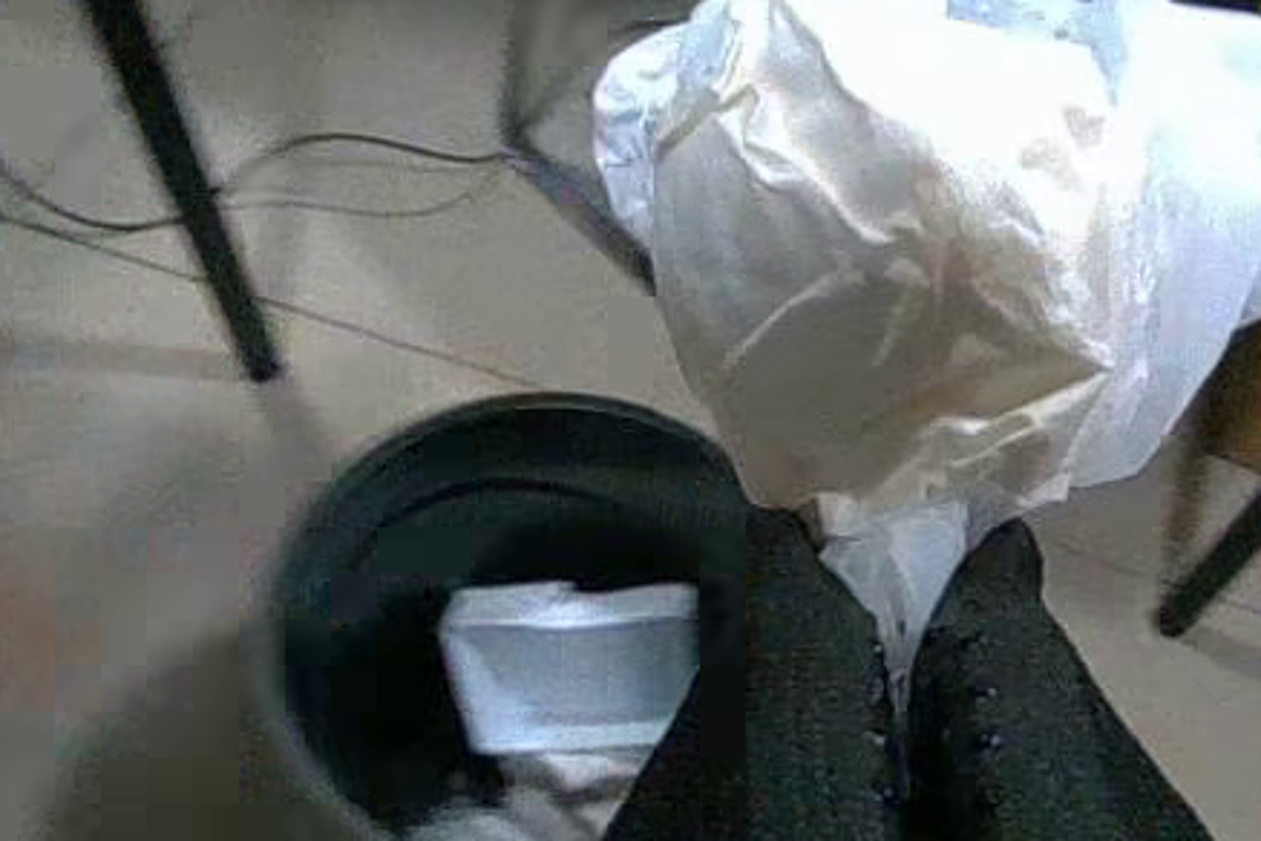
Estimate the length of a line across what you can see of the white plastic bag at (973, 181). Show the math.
Physical size ~ 4.8 cm
Endpoints: (710, 404), (1181, 7)
Apparent size = sqrt((1181 - 710)**2 + (404 - 7)**2) = 616 px
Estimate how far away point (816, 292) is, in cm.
8.2
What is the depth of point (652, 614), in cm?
62.8
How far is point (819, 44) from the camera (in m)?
0.078
